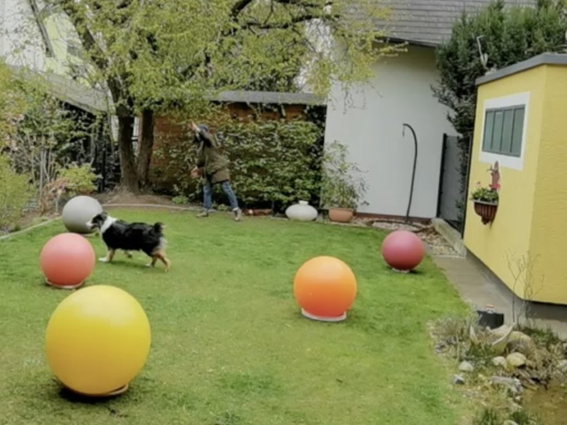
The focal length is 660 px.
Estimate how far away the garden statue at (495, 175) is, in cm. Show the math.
Opposite edges: (496, 160), (496, 190)
Real span ≈ 38.3 cm
Span in pixels = 190 - 160 = 30 px
Depth = focal length · real span / span in pixels = 660 · 38.3 / 30 = 842.6 cm
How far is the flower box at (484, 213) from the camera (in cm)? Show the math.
Opposite edges: (473, 206), (497, 206)
Real span ≈ 30.9 cm
Span in pixels = 497 - 473 = 24 px
Depth = focal length · real span / span in pixels = 660 · 30.9 / 24 = 849.8 cm
